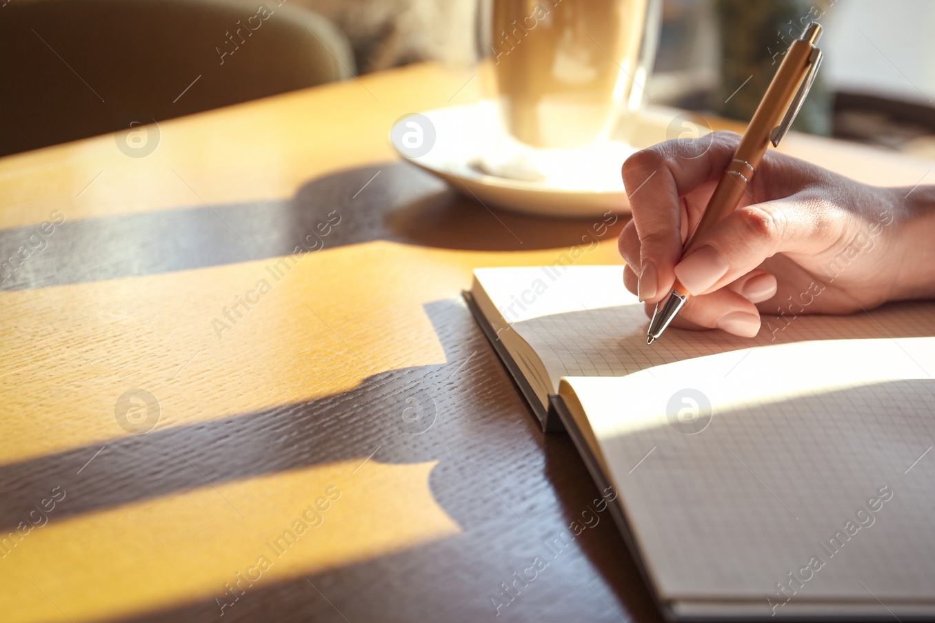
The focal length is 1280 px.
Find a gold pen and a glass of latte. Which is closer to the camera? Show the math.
Gold pen: at (751, 151), depth ≈ 45.7 cm
Glass of latte: at (567, 24), depth ≈ 56.5 cm
Compare the depths: 45.7 < 56.5
Answer: gold pen
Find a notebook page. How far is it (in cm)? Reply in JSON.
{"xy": [617, 327], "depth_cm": 44.8}
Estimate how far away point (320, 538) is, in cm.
35.6
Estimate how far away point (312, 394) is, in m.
0.417
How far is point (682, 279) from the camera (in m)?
0.428
